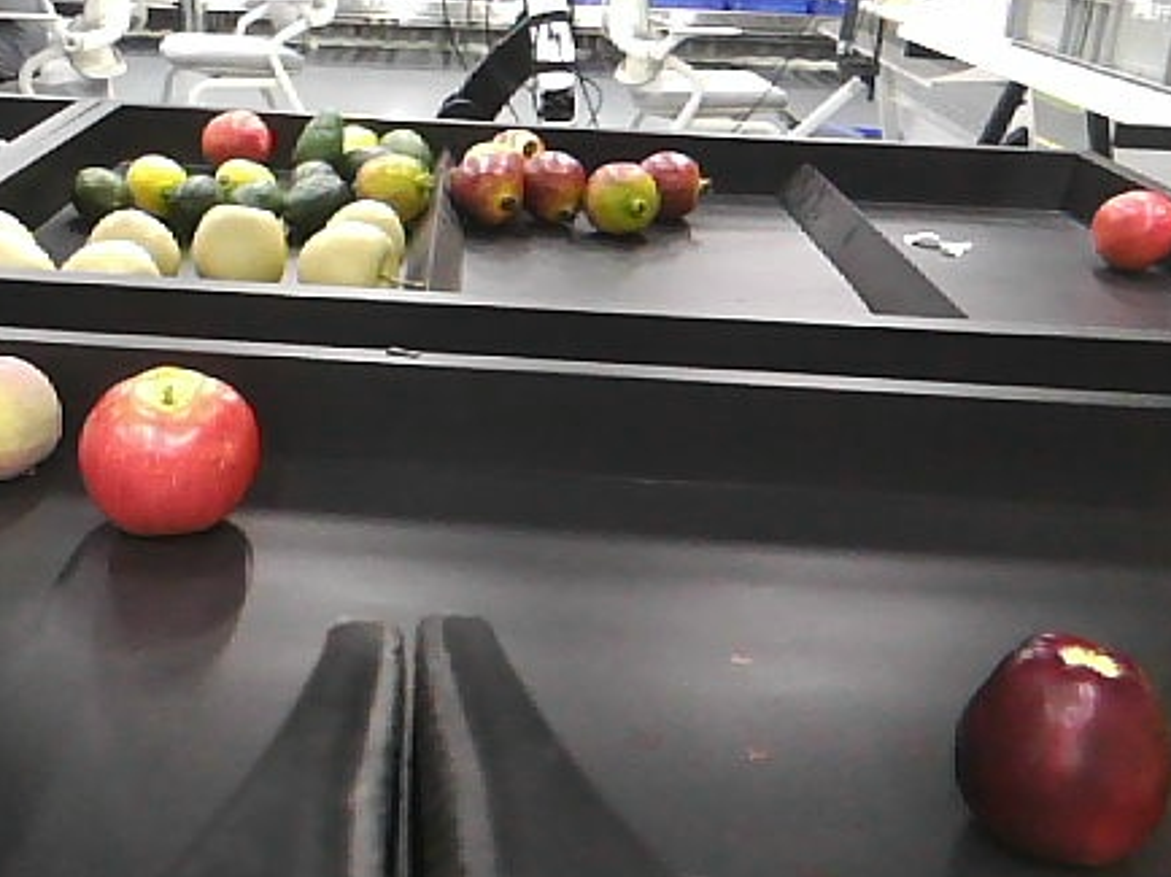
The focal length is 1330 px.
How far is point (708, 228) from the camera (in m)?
1.453
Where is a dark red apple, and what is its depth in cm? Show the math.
Position in the image: (1137, 225)
Opposite edges: (1121, 195), (1155, 263)
Apparent size = √((1155 - 1121)² + (263 - 195)²) = 76 px
Real size ≈ 7.3 cm
Distance = focal length × real size / apparent size = 1330 × 7.3 / 76 = 127.8 cm
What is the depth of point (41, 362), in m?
0.849
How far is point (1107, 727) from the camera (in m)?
0.494
